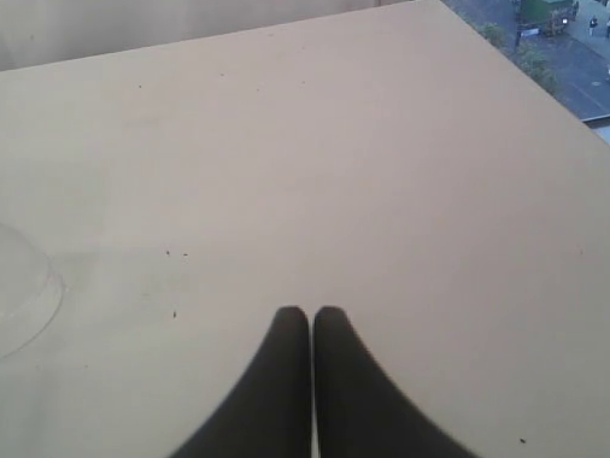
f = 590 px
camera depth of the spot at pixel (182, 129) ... 20.5 inches
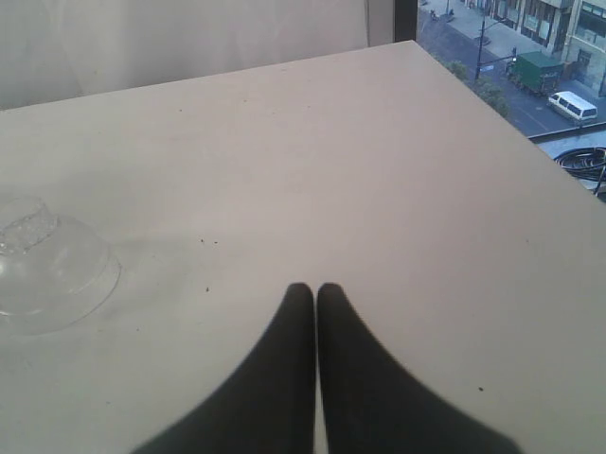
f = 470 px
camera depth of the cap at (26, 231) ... 13.5 inches
